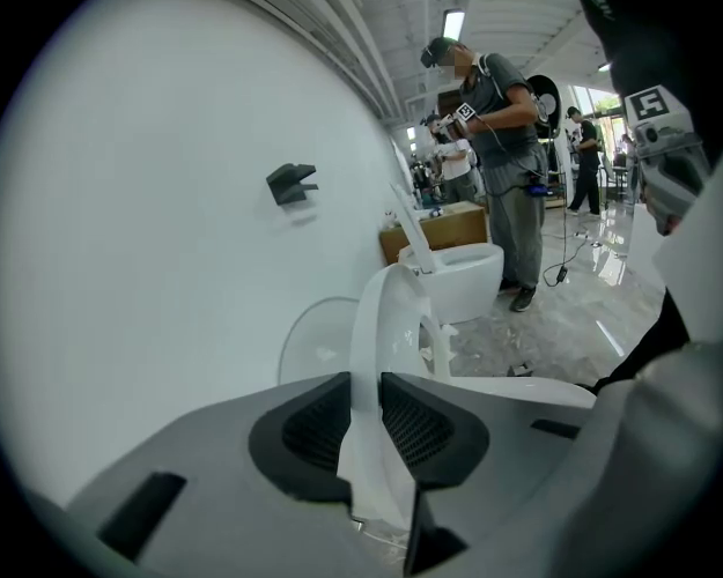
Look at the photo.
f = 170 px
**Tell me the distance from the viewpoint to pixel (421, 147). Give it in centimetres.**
I'd estimate 446.5 cm.

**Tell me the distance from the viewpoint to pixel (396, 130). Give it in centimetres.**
I'd estimate 350.4 cm.

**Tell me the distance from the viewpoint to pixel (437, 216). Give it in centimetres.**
I'd estimate 116.7 cm.

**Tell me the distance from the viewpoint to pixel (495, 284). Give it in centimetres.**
I'd estimate 94.6 cm.

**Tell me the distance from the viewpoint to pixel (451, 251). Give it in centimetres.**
I'd estimate 111.3 cm.

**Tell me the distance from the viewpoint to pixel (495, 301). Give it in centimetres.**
I'd estimate 110.2 cm.

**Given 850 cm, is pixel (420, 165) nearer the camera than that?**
Yes

